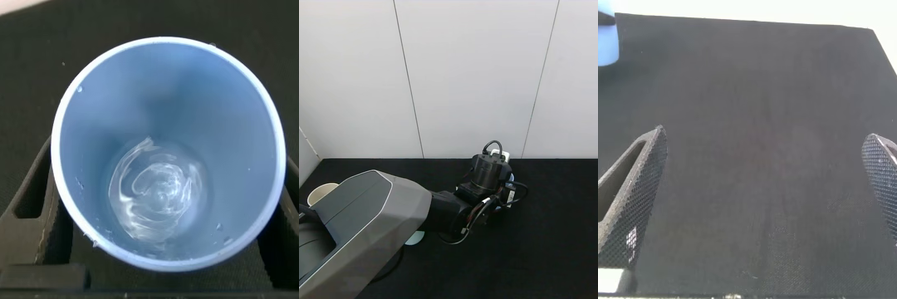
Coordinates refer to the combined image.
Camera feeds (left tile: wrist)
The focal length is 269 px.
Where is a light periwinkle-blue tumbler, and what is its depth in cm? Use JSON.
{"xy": [167, 108], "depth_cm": 11.4}
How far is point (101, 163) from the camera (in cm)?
11.8
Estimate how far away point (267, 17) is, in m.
0.24
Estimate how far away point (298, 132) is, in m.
0.21
